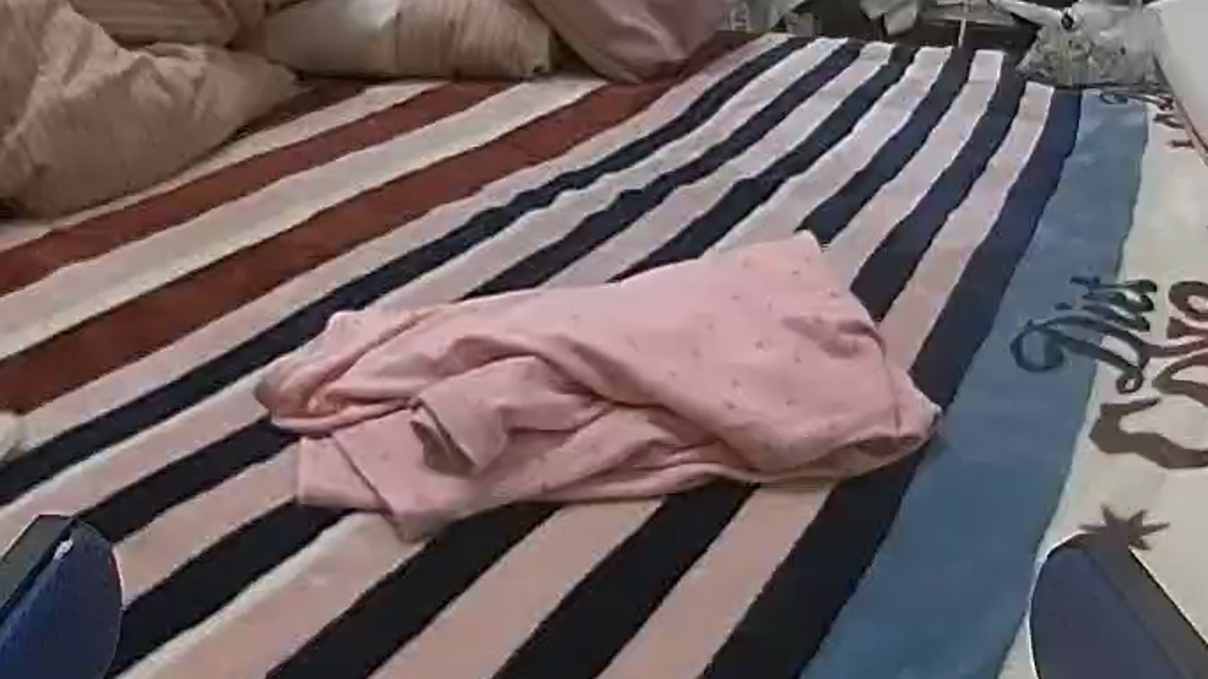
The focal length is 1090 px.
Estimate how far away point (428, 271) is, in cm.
71.2
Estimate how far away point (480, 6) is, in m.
1.190
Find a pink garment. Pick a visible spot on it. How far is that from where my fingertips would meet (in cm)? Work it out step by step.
Where the fingertips would meet: at (575, 519), depth ≈ 12.9 cm
Pink garment: at (743, 366), depth ≈ 49.4 cm
Ahead = object depth - fingertip depth = 49.4 - 12.9 = 36.5 cm
Right of the fingertips ≈ 8.1 cm
Down from the fingertips ≈ 3.1 cm
Distance = sqrt(ahead^2 + right^2 + down^2) = sqrt(36.5^2 + 8.1^2 + 3.1^2) = 37.5 cm
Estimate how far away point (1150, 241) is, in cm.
69.5
